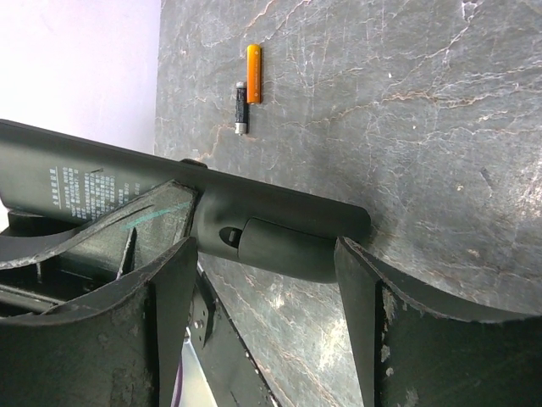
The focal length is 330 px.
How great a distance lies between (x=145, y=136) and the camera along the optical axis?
629 mm

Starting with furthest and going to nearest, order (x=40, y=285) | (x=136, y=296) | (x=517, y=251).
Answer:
(x=40, y=285) > (x=517, y=251) > (x=136, y=296)

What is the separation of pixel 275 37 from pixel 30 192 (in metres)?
0.182

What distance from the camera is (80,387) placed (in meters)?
0.060

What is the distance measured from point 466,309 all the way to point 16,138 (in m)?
0.180

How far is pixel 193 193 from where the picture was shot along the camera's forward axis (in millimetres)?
152

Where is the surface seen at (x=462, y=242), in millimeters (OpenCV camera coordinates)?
(77, 16, 132)

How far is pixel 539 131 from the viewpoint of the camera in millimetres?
108

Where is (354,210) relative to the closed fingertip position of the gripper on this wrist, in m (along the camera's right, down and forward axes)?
(0.045, -0.015, 0.018)

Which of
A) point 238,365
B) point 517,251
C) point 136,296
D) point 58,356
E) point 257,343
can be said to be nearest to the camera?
point 58,356

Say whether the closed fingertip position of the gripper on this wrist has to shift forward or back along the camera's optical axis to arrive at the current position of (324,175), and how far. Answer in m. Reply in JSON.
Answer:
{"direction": "forward", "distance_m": 0.051}

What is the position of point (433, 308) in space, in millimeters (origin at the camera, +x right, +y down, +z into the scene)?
(36, 23, 73)

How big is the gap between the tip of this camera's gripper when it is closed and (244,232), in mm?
12

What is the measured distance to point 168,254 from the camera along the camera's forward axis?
121 mm

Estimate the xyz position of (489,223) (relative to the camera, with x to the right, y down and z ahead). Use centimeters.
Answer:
(8.2, 0.7, 12.3)

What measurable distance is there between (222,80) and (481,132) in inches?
9.84

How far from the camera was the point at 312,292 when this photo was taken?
21.8 cm

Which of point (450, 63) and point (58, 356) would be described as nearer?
point (58, 356)

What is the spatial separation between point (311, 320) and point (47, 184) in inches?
6.74

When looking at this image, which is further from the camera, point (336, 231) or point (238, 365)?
point (238, 365)

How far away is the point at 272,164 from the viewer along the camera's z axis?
0.251 meters

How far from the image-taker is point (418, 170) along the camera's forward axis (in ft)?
0.481

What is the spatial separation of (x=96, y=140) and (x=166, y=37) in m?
0.238

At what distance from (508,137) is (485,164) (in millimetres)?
11

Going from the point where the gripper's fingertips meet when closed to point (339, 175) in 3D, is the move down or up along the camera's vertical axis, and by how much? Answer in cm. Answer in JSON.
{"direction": "up", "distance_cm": 3.4}

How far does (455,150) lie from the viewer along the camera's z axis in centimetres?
13.2

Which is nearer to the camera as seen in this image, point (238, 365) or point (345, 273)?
point (345, 273)
